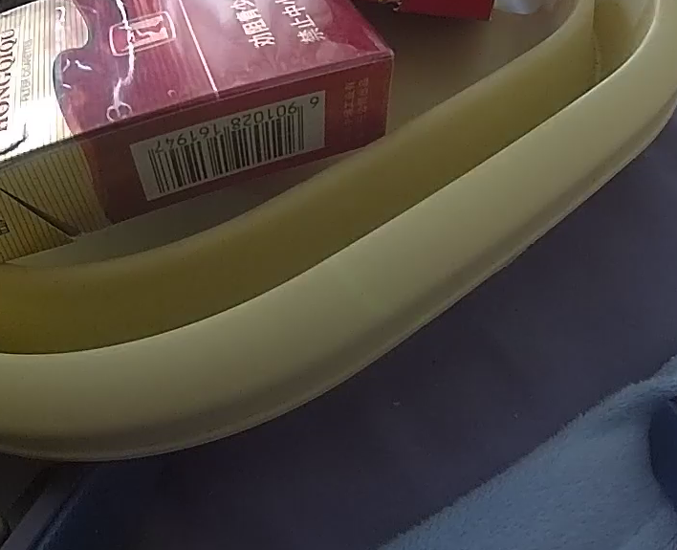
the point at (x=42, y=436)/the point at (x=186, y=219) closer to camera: The point at (x=42, y=436)
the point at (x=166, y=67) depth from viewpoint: 11.4 centimeters
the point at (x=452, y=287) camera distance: 10.1 centimeters
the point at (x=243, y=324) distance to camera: 9.0 centimeters
